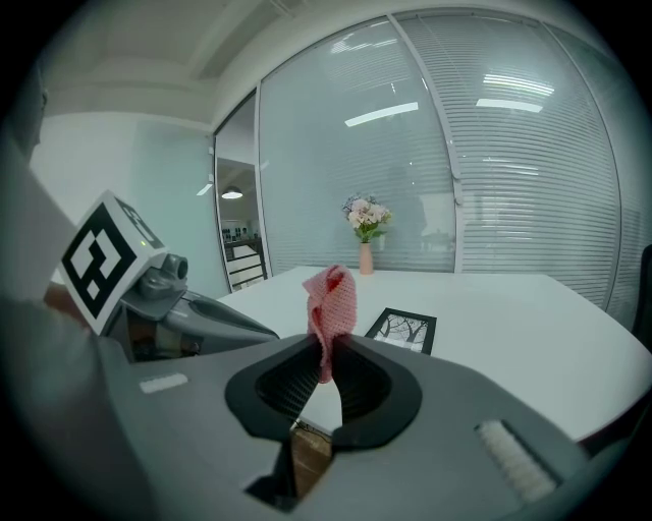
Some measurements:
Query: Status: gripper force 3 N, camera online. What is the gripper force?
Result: The gripper force is 3 N.
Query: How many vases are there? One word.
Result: One
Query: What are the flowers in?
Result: The flowers are in a vase on the white table.
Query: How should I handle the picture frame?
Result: Hold it gently by its edges and avoid pressing on the picture.
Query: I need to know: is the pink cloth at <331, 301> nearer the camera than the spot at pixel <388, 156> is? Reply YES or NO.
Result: YES
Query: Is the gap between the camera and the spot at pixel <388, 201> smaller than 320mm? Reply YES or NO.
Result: NO
